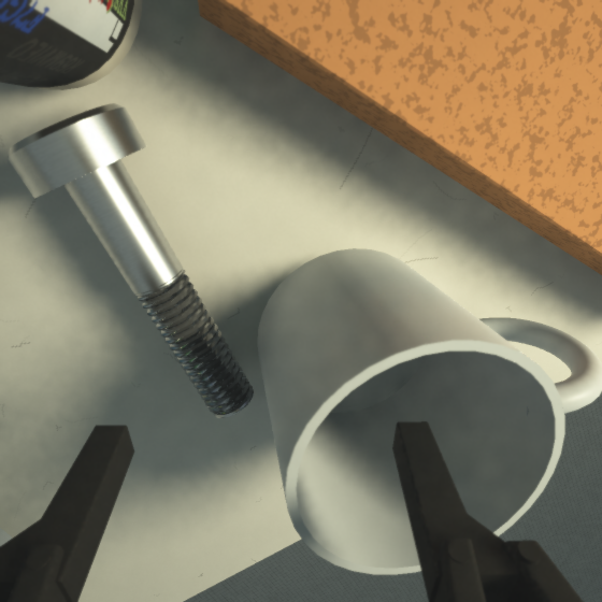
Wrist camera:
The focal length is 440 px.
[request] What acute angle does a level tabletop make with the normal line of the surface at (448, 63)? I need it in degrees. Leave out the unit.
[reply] 90
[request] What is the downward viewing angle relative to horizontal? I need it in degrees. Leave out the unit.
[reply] 65
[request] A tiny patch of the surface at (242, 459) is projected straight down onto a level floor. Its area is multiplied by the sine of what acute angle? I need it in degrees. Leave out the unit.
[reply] 90
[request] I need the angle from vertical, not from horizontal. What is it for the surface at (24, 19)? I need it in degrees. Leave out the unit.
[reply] 0
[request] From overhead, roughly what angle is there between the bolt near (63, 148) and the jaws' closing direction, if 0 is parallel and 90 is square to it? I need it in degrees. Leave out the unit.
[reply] 67
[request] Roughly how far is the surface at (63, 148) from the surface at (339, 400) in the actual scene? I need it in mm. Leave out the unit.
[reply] 101
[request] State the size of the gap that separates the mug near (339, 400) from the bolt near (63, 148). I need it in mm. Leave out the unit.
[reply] 5
